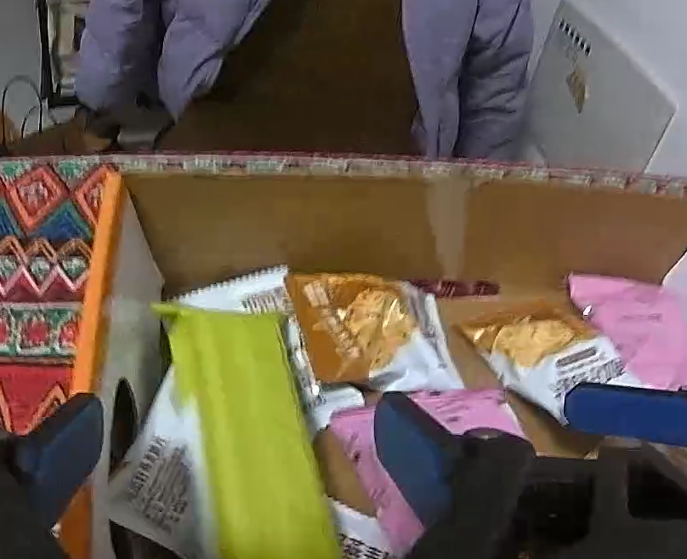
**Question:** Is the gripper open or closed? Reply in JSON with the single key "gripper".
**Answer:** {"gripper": "open"}

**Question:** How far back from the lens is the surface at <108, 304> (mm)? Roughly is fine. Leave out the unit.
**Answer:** 197

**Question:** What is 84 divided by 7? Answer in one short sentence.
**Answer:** 84 divided by 7 is 12.

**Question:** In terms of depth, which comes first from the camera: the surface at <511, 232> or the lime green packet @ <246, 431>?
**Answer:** lime green packet @ <246, 431>

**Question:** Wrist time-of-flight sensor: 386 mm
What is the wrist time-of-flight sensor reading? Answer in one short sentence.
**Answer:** The wrist time-of-flight sensor reads 386 mm.

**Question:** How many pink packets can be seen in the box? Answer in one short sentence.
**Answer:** There are two pink packets in the box.

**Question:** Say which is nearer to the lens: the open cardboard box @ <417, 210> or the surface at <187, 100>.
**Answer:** open cardboard box @ <417, 210>

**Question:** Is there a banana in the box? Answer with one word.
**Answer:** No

